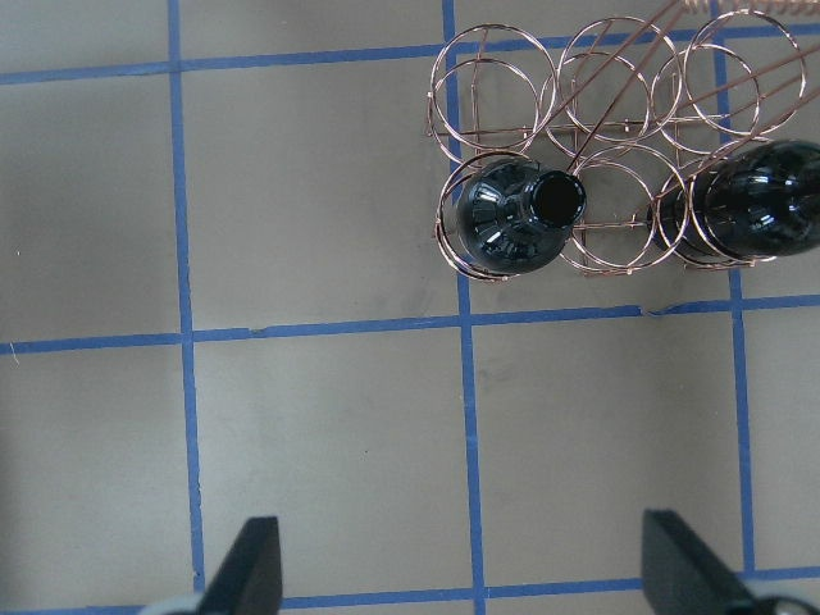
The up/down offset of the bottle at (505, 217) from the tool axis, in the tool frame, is 0.089 meters up.
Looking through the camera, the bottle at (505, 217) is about 0.334 meters away.
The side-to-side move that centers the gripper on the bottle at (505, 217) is 0.039 meters right.
